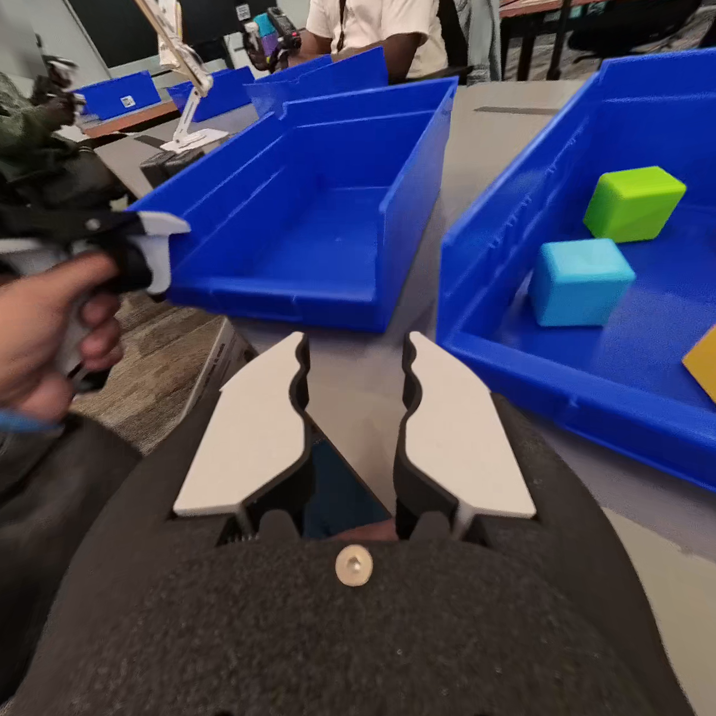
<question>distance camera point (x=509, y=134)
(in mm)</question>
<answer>454 millimeters</answer>
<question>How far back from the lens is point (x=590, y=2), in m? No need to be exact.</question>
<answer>1.56 meters</answer>
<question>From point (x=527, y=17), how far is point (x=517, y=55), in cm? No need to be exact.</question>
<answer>194 centimeters</answer>
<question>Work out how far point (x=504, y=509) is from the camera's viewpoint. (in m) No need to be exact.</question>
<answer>0.06 meters</answer>
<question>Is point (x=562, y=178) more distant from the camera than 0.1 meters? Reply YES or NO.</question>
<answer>YES</answer>
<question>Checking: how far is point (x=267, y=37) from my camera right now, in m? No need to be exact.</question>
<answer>0.90 meters</answer>
